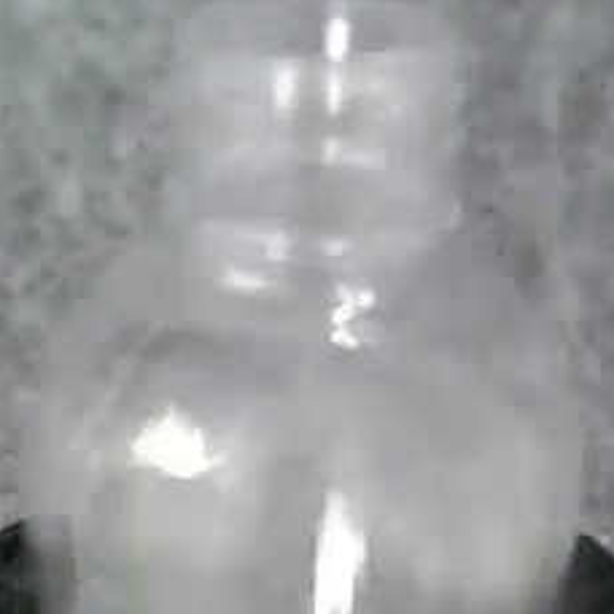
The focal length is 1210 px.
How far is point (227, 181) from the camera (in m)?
0.12
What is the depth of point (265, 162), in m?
0.12
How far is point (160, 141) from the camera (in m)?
0.13
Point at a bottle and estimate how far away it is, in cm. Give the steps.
Pixel: (305, 445)
Opposite edges: (30, 502), (577, 502)
Apparent span = 577 − 30 = 547 px
True span ≈ 6.3 cm
Depth = focal length × true span / apparent span = 1210 × 6.3 / 547 = 13.9 cm
